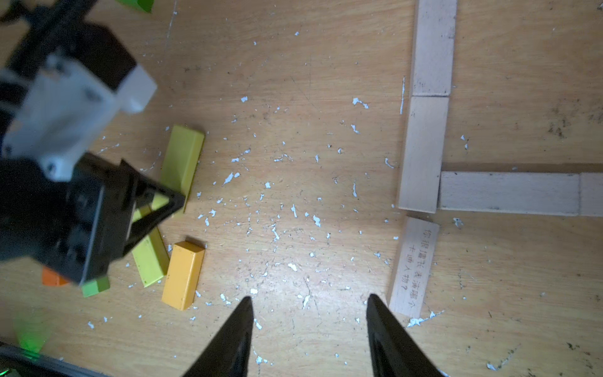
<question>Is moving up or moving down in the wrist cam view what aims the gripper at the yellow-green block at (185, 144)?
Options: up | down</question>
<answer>up</answer>
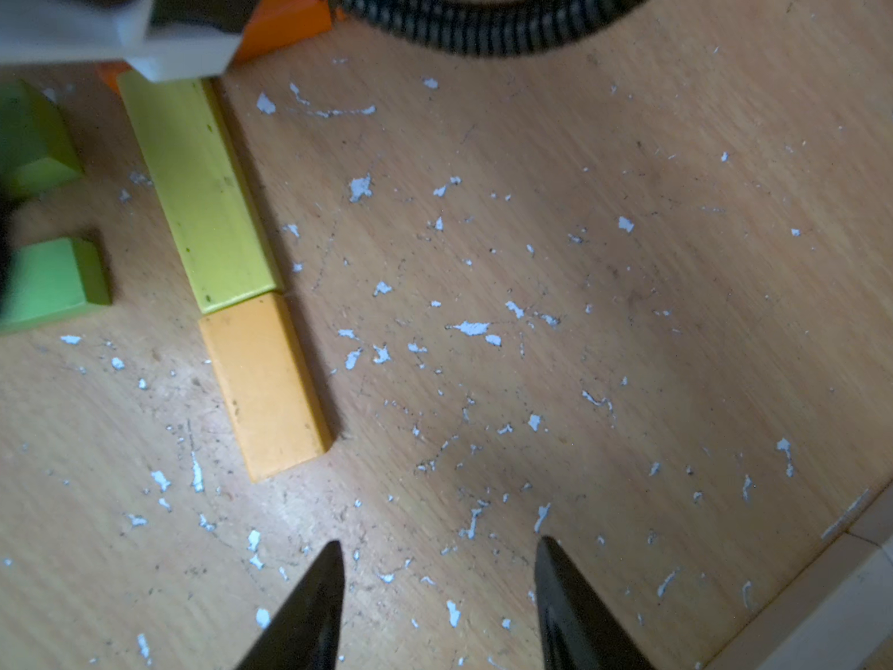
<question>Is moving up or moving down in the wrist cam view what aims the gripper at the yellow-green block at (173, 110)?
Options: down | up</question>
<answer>up</answer>
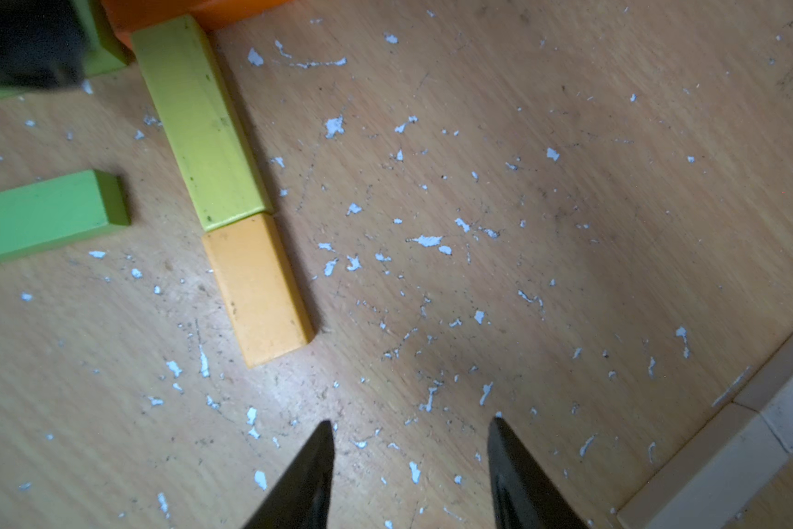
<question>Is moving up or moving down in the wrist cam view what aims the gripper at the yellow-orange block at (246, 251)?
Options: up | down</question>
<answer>up</answer>
